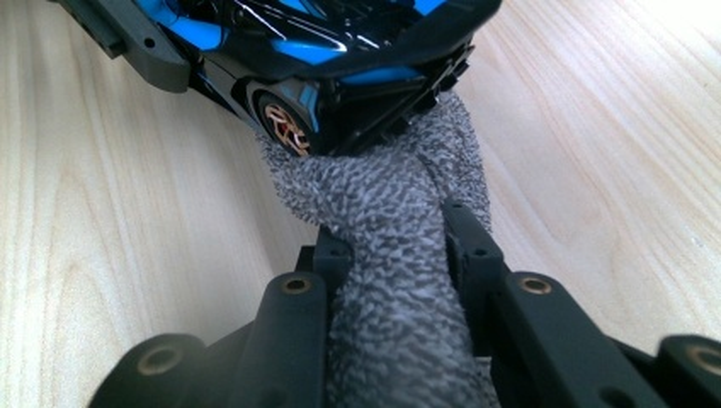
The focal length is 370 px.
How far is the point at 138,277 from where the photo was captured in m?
0.13

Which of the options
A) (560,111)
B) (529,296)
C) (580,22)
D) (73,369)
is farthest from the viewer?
(580,22)

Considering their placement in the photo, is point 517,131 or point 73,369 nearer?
point 73,369

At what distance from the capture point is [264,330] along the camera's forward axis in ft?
0.19

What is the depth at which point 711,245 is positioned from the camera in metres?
0.14

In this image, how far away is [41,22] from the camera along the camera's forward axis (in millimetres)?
179

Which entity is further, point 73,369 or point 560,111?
point 560,111

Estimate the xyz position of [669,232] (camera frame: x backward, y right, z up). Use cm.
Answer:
(-13.8, 11.7, -1.1)

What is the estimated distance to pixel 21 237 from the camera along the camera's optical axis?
0.13m

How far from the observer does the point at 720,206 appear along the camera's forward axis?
0.472 feet

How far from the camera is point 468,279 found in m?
0.08

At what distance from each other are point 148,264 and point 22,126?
8.8cm

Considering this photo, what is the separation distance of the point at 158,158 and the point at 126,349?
7.1cm

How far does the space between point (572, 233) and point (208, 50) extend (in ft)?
0.44

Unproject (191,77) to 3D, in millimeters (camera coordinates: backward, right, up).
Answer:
(-128, -58, 44)

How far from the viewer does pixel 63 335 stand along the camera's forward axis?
0.12m

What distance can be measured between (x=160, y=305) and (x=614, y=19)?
0.812ft
